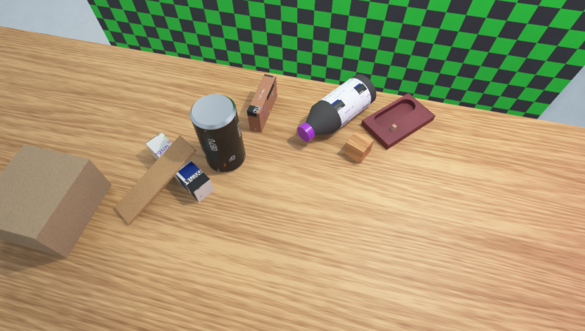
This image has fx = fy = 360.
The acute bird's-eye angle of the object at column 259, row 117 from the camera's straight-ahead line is 17 deg.
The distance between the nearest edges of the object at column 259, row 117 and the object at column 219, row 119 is 3.5 cm.
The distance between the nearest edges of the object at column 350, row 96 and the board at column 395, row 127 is 1.3 cm.
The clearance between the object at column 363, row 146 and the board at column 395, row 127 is 2.4 cm.
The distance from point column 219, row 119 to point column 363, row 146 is 23.4 cm.
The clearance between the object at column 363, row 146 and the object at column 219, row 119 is 16.7 cm.
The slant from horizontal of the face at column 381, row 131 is 1 deg.
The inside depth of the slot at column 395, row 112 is 1.1 cm.
